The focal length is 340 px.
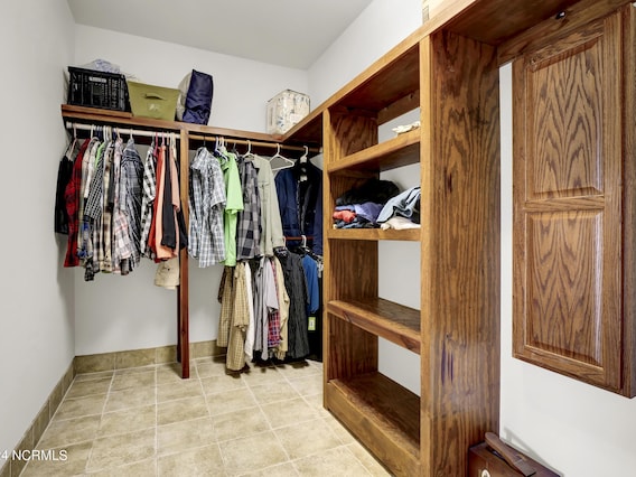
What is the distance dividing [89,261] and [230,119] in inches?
64.4

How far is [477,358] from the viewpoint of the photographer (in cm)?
137

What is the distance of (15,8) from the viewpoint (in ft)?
5.08

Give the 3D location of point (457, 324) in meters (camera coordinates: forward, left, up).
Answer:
(1.32, -0.54, -0.33)

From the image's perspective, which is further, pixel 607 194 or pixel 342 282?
pixel 342 282

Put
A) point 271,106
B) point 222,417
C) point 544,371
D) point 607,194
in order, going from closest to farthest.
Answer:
1. point 607,194
2. point 544,371
3. point 222,417
4. point 271,106

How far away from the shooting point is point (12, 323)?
150cm

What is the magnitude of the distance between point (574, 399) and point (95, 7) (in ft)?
11.5

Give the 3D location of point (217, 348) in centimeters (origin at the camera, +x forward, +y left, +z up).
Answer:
(307, 89, -98)

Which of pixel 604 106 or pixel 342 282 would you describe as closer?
pixel 604 106

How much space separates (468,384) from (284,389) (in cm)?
139

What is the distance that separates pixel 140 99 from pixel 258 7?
3.43ft

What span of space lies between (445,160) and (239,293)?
5.87 feet

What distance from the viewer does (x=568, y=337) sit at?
3.67 feet

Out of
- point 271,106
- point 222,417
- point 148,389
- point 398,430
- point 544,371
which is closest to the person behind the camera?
point 544,371

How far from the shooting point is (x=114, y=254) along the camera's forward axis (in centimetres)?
222

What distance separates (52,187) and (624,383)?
2.78 meters

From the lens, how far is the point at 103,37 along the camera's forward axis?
2.70 metres

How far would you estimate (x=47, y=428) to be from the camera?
74.8 inches

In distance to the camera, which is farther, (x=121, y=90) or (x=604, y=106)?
(x=121, y=90)

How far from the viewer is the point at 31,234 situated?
5.74 ft

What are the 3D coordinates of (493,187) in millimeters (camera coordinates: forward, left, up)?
(1399, -724, 211)

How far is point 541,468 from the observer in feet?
3.86
